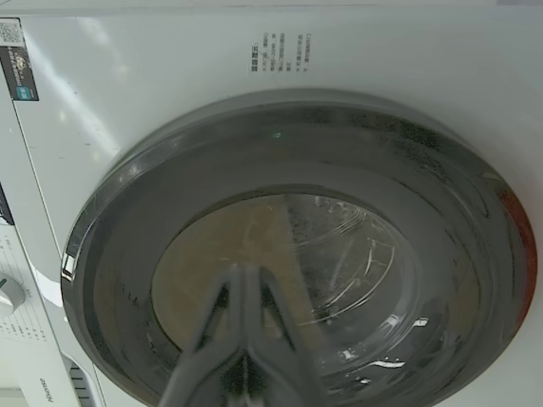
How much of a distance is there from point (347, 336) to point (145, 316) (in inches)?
10.45

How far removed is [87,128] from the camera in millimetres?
405

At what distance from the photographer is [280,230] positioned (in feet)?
1.662

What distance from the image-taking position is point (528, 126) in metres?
0.425

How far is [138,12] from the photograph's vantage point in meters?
0.359

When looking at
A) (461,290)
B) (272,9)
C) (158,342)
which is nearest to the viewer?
(272,9)

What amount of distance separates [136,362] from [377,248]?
311 mm

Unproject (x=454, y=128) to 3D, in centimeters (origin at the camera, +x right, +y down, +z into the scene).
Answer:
(15.5, -6.4, 42.2)

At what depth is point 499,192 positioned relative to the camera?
1.333ft

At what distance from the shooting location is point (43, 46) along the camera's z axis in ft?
1.206

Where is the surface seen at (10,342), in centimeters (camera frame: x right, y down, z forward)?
(-33.4, 17.6, 56.0)

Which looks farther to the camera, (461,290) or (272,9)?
(461,290)

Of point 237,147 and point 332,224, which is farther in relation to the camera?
point 332,224

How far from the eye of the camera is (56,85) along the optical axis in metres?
0.384

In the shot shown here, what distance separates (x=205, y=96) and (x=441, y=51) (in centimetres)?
18.8

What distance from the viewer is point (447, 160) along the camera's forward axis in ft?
1.274

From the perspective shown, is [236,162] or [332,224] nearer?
[236,162]

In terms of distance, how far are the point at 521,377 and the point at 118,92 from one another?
60.1 cm

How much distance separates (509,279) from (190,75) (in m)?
0.348

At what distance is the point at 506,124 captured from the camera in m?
0.422

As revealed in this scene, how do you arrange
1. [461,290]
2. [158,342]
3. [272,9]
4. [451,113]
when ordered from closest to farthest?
[272,9]
[451,113]
[461,290]
[158,342]

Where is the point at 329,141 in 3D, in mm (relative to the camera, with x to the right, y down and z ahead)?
(43, -48, 375)

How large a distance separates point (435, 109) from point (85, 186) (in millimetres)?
319
